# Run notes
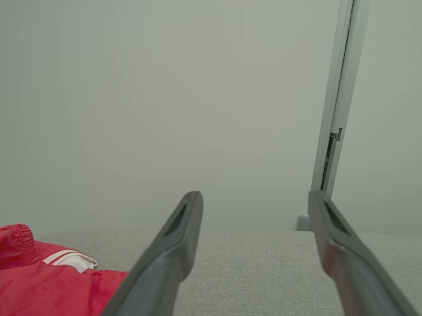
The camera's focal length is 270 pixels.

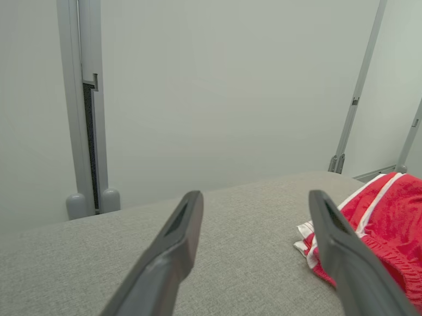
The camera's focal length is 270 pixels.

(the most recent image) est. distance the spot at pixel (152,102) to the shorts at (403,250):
594 mm
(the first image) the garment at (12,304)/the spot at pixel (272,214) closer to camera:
the garment at (12,304)
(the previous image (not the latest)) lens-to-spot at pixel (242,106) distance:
695 mm
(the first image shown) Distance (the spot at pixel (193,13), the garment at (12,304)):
629 mm
